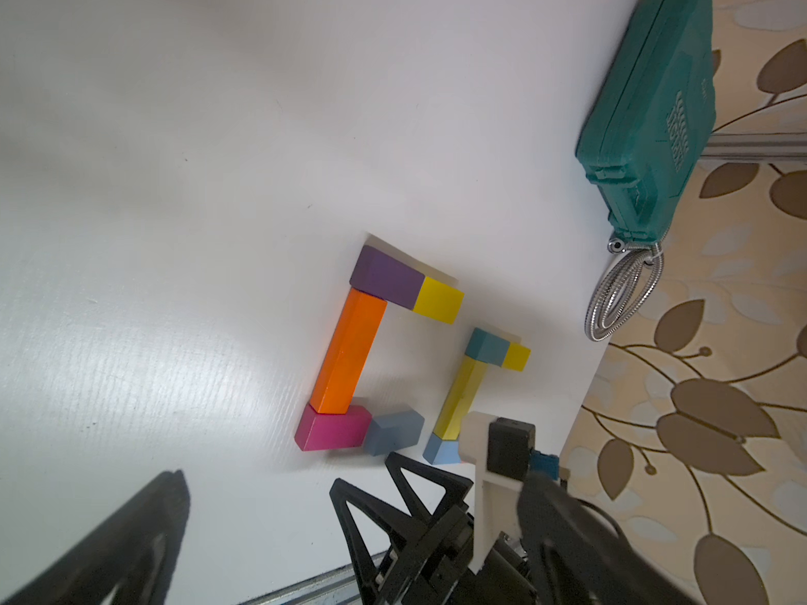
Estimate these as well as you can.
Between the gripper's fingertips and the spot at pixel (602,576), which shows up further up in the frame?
the gripper's fingertips
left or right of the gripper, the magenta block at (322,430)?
left
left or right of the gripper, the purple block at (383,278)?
right
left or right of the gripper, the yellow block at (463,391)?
right
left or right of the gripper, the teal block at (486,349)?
right
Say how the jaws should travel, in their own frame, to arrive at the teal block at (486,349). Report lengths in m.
right 0.142; down 0.126; forward 0.242
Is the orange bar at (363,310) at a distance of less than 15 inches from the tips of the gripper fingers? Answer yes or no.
yes
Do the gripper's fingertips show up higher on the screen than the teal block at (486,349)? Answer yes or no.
no
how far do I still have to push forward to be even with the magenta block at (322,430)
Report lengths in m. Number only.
0.125
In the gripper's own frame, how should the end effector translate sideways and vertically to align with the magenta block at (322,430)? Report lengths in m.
left 0.024; down 0.112
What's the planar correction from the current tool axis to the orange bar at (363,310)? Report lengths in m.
right 0.007; down 0.034
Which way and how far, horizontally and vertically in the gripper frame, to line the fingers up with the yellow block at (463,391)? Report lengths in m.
right 0.116; down 0.164
